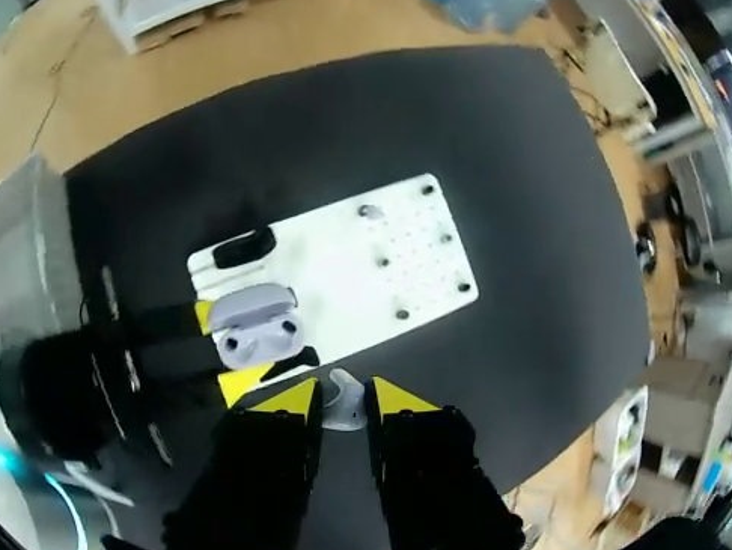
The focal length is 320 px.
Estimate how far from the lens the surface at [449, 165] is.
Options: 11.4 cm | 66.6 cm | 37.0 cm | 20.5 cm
37.0 cm
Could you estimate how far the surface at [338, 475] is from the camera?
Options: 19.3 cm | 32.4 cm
32.4 cm
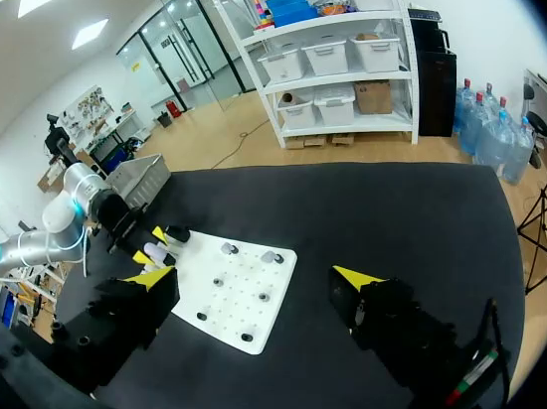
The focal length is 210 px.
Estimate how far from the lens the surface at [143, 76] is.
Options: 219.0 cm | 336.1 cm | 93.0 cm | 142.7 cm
336.1 cm
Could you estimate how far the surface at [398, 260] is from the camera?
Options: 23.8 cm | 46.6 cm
23.8 cm
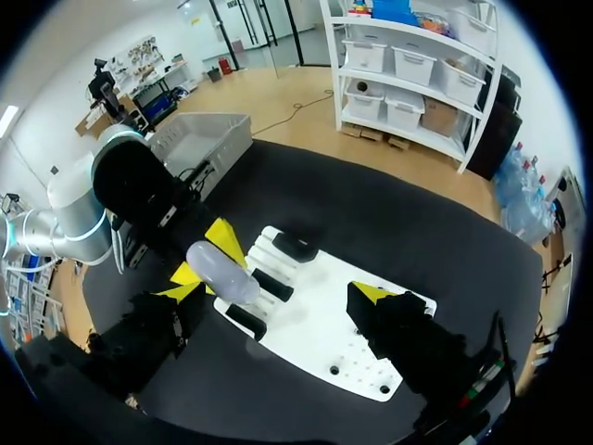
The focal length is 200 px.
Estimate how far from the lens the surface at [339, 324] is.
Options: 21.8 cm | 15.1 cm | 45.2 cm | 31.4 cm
21.8 cm
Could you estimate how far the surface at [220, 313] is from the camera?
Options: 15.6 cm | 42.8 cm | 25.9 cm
25.9 cm
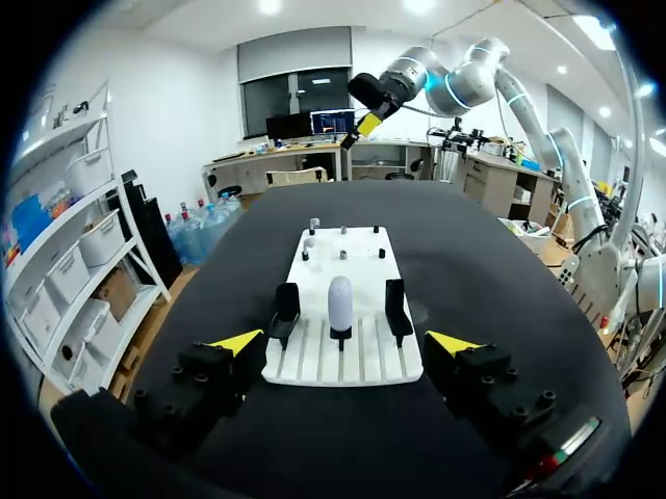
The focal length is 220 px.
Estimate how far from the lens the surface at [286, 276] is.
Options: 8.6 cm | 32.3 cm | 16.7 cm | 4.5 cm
32.3 cm
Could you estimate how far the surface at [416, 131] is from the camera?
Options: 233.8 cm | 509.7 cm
233.8 cm
